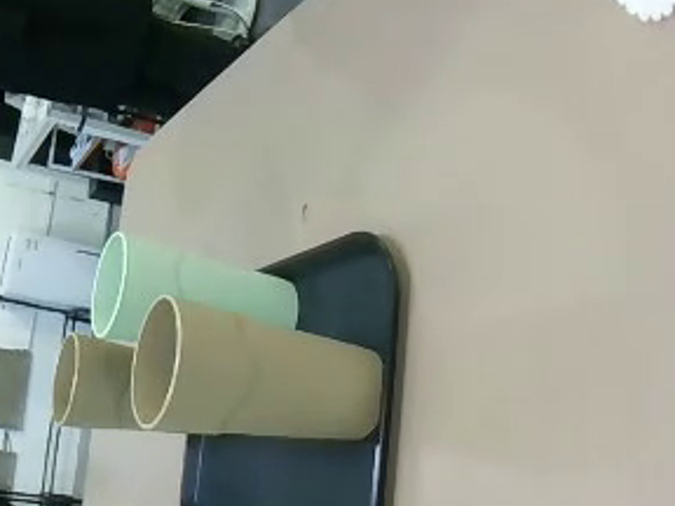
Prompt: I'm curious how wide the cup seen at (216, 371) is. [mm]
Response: Around 70 mm across.

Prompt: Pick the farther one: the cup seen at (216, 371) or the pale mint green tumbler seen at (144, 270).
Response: It would be the pale mint green tumbler.

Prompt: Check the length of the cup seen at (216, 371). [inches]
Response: About 6.5 in, I think.

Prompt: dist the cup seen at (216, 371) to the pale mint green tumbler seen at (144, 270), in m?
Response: It's about 0.154 m.

